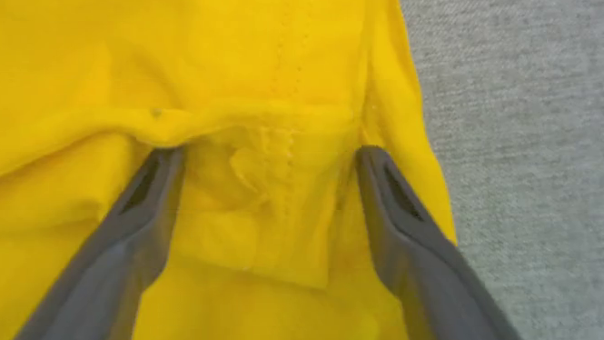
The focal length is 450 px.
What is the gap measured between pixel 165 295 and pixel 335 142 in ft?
0.179

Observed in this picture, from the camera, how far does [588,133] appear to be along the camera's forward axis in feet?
0.349

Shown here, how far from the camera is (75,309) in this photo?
65 millimetres

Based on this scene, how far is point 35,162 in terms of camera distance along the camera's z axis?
0.104 m

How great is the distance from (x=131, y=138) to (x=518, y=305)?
94mm

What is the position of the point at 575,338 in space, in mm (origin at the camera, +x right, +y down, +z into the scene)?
(58, 35, 106)

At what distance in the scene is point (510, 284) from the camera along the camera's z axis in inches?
4.21

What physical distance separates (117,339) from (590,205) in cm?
9.9

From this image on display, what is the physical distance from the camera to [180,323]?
0.357 ft

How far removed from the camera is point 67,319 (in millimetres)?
63

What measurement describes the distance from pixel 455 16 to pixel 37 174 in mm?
108

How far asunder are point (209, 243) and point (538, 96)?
0.270 ft

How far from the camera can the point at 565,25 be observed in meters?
0.107

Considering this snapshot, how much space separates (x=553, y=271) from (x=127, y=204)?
9.1 centimetres

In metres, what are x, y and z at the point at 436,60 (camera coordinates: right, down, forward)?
(0.032, -0.026, 0.109)

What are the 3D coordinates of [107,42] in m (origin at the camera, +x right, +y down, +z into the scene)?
(-0.051, -0.033, 0.111)

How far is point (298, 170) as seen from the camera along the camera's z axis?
98 mm

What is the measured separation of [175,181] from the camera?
96 millimetres
